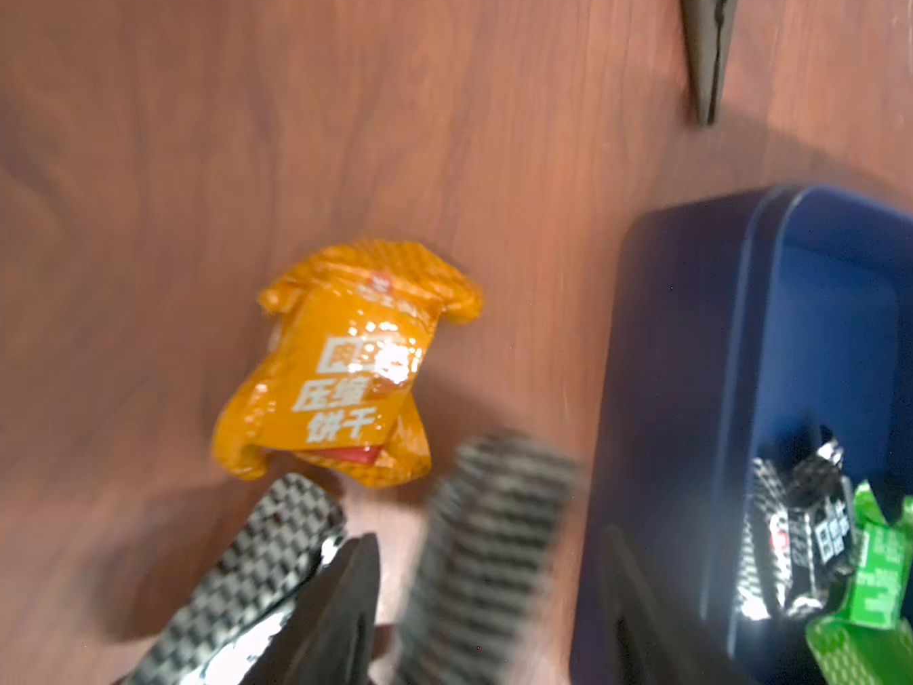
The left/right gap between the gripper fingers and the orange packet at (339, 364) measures 3.6cm left.
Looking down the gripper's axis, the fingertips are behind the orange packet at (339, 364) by 2.5cm.
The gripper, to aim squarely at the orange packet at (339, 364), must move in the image up.
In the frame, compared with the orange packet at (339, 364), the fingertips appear lower.
